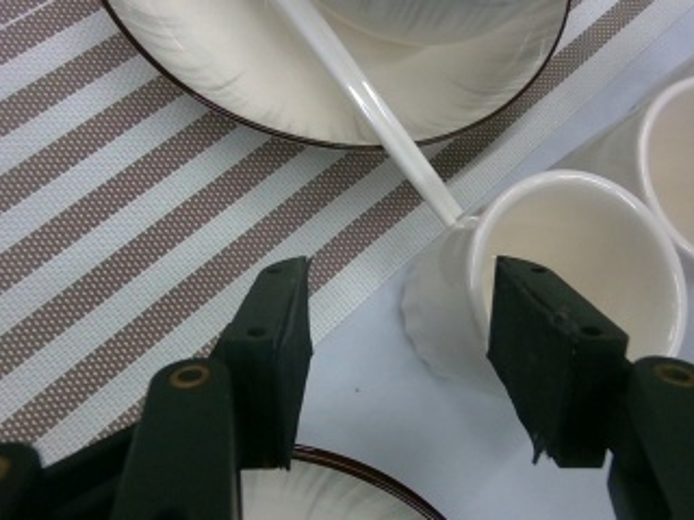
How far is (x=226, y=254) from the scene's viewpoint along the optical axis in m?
0.173

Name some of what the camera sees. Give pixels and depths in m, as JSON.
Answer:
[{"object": "long white chopstick", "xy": [371, 111], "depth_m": 0.152}]

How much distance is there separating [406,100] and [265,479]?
0.472 ft

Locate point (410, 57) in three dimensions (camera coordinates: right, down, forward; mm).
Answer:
(26, -83, 192)

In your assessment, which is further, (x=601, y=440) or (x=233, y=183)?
(x=233, y=183)

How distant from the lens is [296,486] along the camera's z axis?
0.138 meters

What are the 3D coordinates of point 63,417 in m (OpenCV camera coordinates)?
(-0.093, 0.052, 0.156)

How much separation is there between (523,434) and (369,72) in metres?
0.156

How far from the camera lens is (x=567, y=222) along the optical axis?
142 mm

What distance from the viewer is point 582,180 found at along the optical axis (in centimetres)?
12.5

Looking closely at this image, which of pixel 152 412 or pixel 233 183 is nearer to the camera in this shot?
pixel 152 412

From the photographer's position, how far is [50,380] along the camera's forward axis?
6.18 inches

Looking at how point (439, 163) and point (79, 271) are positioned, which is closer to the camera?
point (79, 271)

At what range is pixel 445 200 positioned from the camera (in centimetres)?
15.1

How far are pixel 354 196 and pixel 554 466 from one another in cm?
13.2

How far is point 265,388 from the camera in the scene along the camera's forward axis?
0.073 m

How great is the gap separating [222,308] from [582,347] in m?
0.129

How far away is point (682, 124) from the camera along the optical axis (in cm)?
15.3
